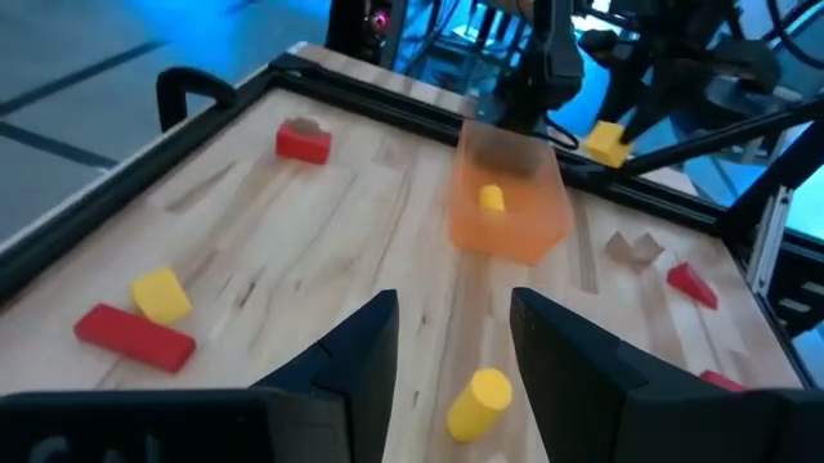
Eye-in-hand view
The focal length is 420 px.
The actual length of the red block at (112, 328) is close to 3 in.
